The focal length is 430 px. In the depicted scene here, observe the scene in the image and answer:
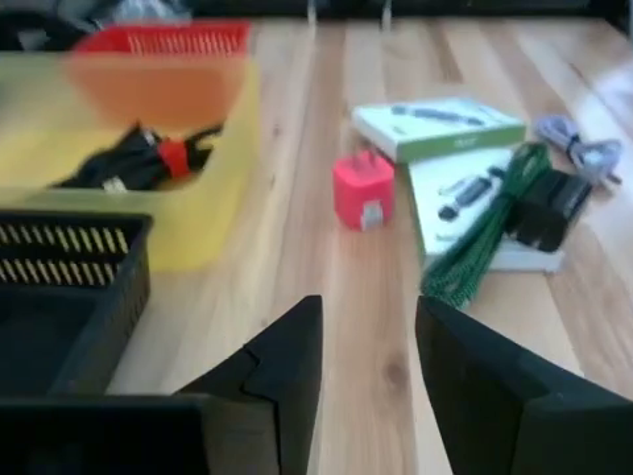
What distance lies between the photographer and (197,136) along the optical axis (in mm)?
332

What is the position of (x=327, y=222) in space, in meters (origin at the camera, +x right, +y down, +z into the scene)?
(0.008, -0.011, 0.302)

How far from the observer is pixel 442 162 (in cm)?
32.0

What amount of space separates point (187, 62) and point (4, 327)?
237 mm

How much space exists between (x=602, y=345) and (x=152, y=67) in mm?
381

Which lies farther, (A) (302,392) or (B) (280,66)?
(B) (280,66)

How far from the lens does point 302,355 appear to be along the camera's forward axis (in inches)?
2.90

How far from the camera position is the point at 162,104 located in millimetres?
384

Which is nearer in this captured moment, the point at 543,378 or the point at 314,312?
the point at 543,378

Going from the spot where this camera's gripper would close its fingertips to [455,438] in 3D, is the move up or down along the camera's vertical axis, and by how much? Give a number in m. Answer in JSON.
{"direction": "down", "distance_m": 0.019}

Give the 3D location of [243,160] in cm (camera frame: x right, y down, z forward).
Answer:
(-5.5, -5.8, 32.6)

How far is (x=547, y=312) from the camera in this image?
0.778 feet

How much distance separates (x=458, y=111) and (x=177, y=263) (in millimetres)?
260

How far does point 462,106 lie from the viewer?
1.233 ft

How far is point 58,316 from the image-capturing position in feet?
0.81

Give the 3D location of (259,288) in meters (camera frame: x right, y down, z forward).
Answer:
(-0.034, 0.031, 0.260)

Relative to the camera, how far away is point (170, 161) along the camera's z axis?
0.32m

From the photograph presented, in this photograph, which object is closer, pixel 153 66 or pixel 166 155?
pixel 166 155

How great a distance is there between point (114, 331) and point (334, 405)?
0.355 ft

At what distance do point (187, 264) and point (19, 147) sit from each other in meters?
0.24

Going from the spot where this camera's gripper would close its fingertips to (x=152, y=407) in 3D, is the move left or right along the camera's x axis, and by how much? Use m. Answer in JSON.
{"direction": "left", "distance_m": 0.028}

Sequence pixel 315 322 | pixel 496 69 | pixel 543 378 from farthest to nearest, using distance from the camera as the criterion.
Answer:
1. pixel 496 69
2. pixel 315 322
3. pixel 543 378

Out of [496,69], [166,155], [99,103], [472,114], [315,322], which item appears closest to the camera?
[315,322]

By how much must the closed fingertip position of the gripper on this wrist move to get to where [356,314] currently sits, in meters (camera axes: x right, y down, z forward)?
(0.008, 0.024, 0.134)

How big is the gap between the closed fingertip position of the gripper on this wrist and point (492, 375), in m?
0.05

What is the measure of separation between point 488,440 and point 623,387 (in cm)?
18.8

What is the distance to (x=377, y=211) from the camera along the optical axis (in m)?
0.29
